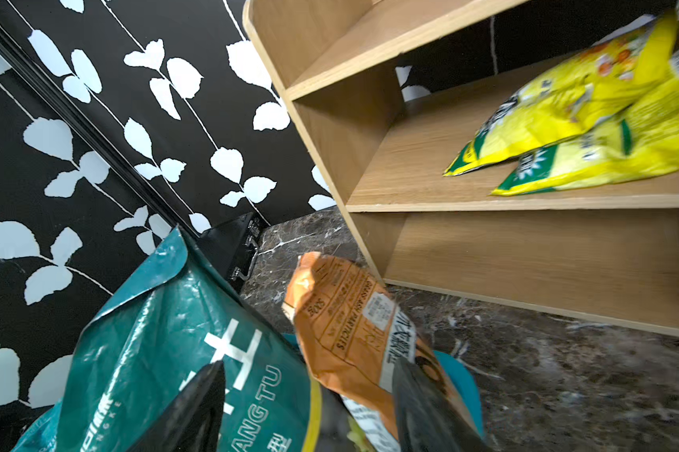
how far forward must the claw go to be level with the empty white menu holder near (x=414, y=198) I can't answer that: there isn't an empty white menu holder in the photo.
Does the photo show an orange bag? Yes
